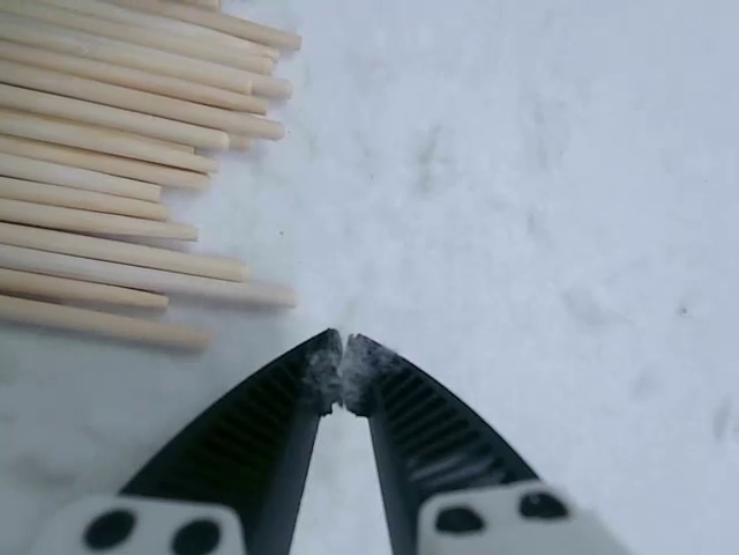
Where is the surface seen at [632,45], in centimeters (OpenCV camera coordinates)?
(10.2, -9.4, 21.2)

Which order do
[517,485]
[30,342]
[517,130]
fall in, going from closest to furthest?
[517,485]
[30,342]
[517,130]

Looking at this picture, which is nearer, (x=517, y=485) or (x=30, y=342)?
(x=517, y=485)

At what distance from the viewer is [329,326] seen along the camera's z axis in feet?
0.52

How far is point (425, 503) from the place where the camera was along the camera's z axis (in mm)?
83

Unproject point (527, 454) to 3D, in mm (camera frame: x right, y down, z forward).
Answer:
(46, 56, 166)

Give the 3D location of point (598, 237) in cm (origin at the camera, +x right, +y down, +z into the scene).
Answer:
(7.9, -1.5, 19.0)

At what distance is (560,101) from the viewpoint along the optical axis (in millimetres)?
197

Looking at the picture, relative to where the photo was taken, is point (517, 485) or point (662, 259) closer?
point (517, 485)

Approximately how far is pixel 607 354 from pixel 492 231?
0.192 feet

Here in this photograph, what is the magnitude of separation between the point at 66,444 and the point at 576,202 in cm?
17.6

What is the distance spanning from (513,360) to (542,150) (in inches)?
3.04

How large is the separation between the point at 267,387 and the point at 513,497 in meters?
0.06

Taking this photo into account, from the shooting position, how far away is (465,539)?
0.249 ft

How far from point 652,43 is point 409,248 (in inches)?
5.61

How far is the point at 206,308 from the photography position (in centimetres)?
14.9

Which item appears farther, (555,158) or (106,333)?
(555,158)

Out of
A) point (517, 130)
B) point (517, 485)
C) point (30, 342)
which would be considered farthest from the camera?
point (517, 130)

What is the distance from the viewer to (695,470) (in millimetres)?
182

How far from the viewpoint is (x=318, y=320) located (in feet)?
0.51

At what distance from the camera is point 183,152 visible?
0.500 feet

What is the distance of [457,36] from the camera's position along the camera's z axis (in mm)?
191

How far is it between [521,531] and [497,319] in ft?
0.33
